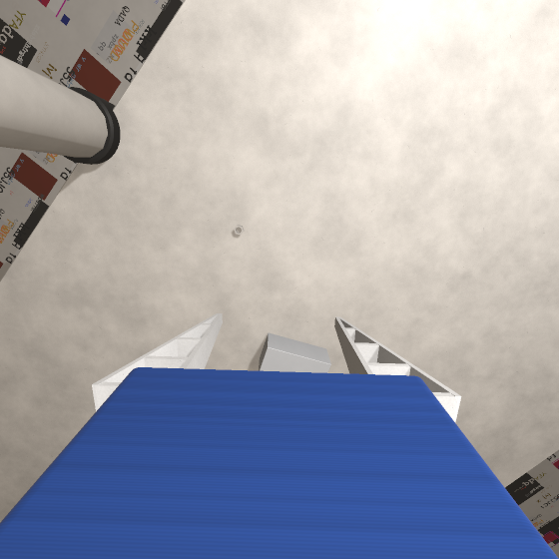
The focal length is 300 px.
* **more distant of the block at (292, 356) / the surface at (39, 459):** The surface at (39, 459)
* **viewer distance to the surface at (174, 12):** 35.5 inches
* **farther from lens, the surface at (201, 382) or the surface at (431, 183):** The surface at (431, 183)
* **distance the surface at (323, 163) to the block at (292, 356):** 11.3 inches
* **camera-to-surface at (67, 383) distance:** 20.4 inches
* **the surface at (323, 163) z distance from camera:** 16.6 inches
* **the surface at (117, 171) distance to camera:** 16.5 inches
